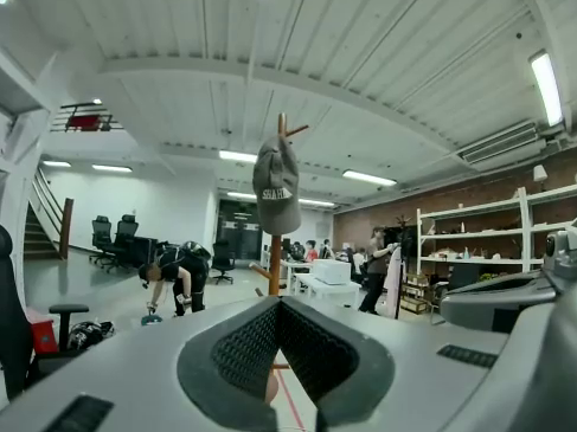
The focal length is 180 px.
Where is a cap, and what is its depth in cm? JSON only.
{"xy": [277, 186], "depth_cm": 44.2}
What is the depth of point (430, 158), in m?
2.618
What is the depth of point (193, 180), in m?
3.954
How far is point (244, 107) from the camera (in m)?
1.877
